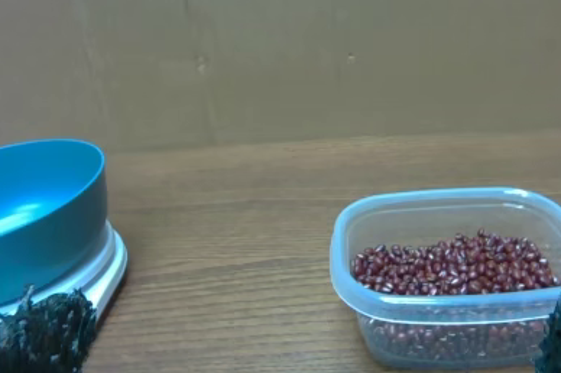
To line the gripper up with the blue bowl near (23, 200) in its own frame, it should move 10.7 inches left and 5.8 inches down.
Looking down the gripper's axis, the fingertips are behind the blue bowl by 11.4 inches.
